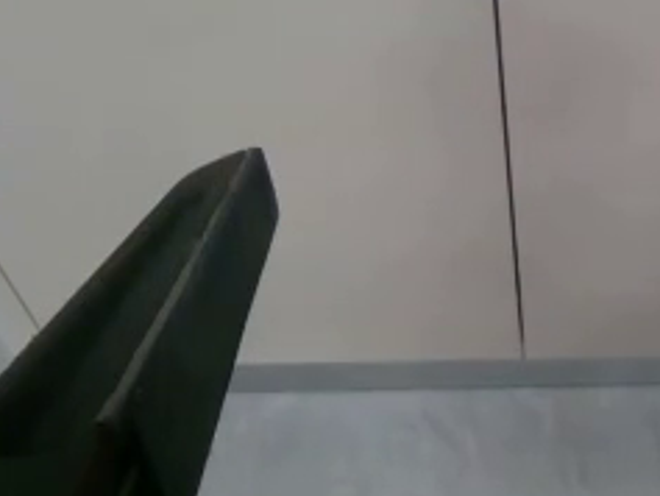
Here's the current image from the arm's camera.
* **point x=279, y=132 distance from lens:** 0.641 m.
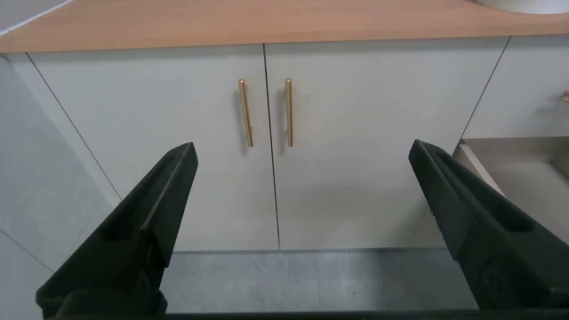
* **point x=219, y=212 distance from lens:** 0.793 m.
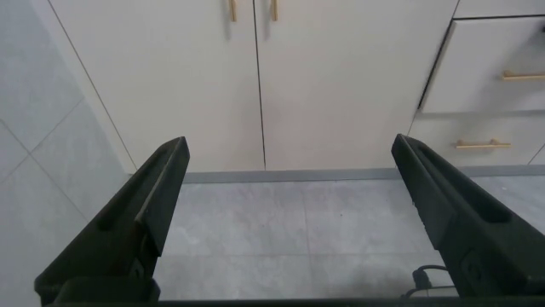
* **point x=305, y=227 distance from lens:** 0.879 m.
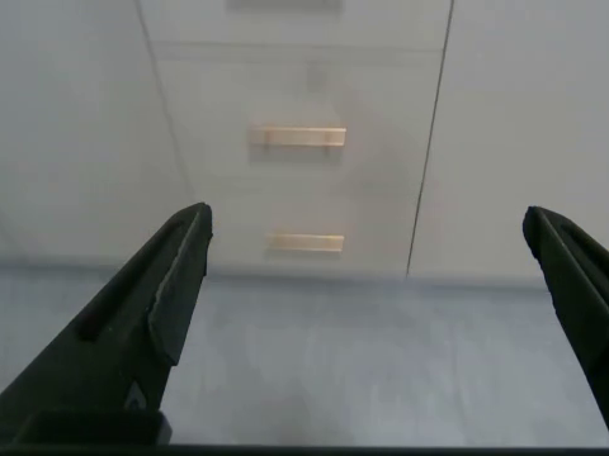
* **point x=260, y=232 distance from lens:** 0.862 m.
